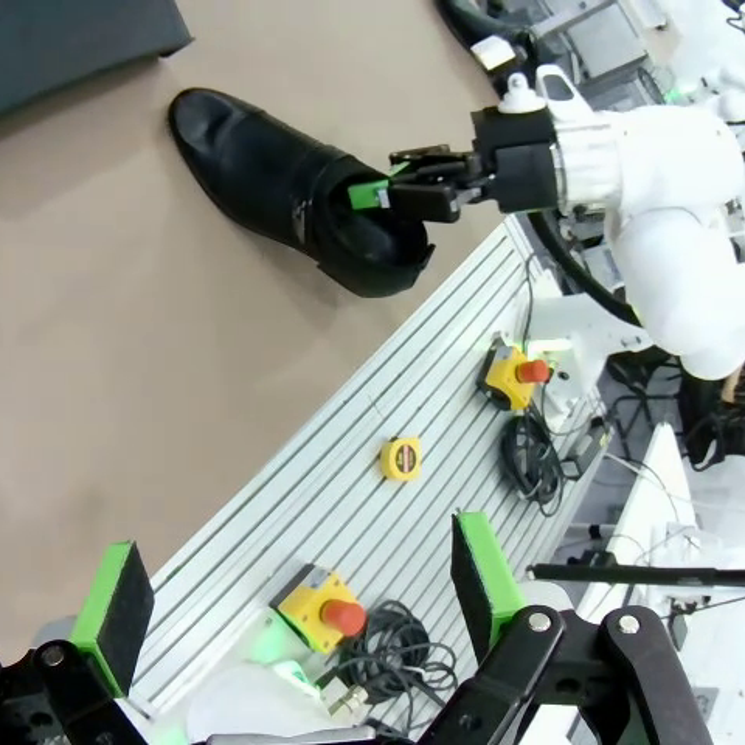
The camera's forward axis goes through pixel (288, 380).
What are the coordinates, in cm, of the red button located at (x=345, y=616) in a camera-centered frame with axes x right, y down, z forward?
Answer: (5.8, 25.7, 57.8)
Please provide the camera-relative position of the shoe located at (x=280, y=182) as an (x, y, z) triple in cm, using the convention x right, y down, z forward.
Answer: (-1.0, -16.8, 45.9)
